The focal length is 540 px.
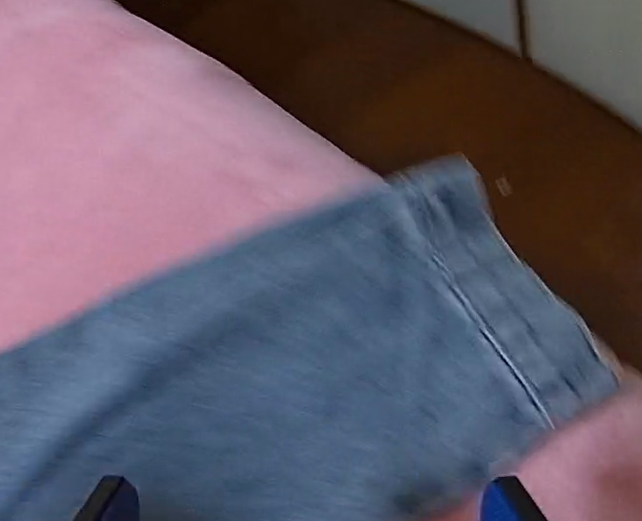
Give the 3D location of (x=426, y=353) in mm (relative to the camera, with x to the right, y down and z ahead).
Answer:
(41, 36, 205)

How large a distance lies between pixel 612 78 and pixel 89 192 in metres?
0.848

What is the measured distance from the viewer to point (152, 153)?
1.118ft

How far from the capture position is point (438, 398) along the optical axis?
19.3 cm

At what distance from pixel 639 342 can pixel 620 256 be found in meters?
0.137

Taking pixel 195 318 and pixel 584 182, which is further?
pixel 584 182

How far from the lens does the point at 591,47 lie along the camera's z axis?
2.605ft

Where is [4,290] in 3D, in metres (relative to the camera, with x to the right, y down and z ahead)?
(-0.221, 0.015, 0.331)

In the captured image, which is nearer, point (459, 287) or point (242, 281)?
point (459, 287)

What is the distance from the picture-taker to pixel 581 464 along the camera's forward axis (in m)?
0.168

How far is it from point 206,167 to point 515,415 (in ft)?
0.731

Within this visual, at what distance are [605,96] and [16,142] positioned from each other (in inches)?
35.71

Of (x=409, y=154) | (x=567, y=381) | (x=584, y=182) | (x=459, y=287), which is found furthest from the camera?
(x=409, y=154)

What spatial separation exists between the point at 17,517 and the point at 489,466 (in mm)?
239

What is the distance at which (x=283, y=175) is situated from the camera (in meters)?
0.295

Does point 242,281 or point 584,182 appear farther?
point 584,182

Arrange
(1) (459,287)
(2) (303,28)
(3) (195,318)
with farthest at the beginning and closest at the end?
(2) (303,28) → (3) (195,318) → (1) (459,287)

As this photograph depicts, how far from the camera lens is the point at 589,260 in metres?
0.738

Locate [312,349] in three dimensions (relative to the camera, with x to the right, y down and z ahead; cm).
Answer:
(-0.3, 3.8, 22.5)

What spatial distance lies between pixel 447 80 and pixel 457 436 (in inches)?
36.93

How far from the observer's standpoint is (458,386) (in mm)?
193

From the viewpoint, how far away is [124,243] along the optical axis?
0.303 meters

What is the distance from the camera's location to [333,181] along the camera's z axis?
0.932 feet
